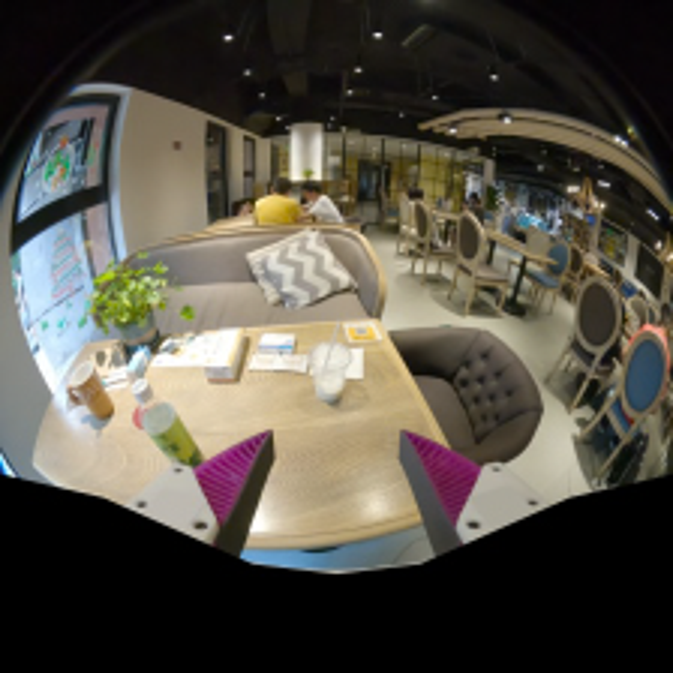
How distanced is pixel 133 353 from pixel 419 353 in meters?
0.999

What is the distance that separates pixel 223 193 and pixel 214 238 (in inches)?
121.75

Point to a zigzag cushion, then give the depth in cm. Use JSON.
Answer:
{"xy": [295, 271], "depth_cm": 135.2}

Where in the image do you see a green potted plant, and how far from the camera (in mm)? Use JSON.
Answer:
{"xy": [130, 292], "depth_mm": 553}

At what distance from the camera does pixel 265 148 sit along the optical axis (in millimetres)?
4851

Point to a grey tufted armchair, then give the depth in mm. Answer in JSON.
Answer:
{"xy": [476, 386], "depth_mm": 850}

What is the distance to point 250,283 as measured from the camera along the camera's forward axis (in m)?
1.541

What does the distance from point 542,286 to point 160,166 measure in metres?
4.189

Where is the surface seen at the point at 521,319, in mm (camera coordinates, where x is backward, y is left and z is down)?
(-2361, -2008, -166)

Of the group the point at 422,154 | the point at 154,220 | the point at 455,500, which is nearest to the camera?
the point at 455,500

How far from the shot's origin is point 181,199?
227.4 cm

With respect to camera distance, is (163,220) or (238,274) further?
(163,220)

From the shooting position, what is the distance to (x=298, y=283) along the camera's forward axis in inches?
52.98

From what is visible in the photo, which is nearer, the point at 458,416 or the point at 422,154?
the point at 458,416

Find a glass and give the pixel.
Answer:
[328,371]

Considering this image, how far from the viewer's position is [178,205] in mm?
2227

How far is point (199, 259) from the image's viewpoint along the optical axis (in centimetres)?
146.9

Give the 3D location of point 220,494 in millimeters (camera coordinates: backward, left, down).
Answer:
(-80, 45, 62)

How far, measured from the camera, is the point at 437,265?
364.1cm

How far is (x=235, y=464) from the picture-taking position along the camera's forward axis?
10.4cm

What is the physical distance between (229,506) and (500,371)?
0.910 m
